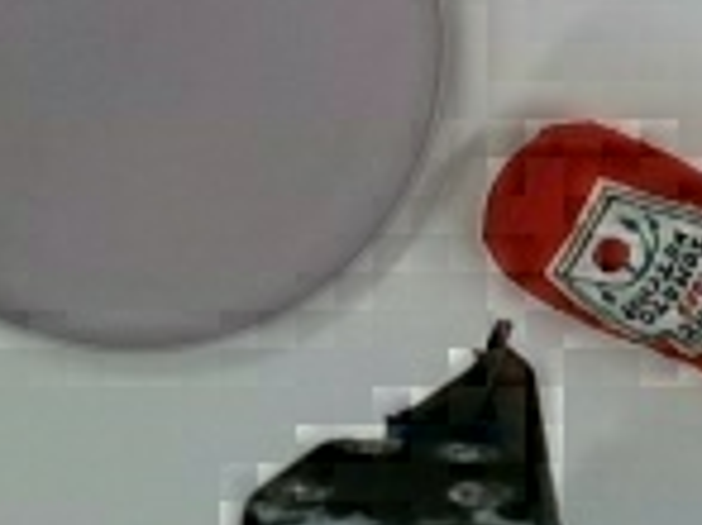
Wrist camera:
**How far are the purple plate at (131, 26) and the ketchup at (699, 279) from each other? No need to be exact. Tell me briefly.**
My estimate is 235 millimetres.

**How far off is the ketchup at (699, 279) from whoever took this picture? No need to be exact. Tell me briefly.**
About 534 millimetres from the camera.

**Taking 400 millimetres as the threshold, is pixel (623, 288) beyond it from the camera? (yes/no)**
yes

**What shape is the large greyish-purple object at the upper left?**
It looks round, with a smooth curved edge.

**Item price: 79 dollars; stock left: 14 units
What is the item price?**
The item price is 79 dollars.

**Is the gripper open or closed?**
Can't tell from this view

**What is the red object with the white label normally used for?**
Adding ketchup to food

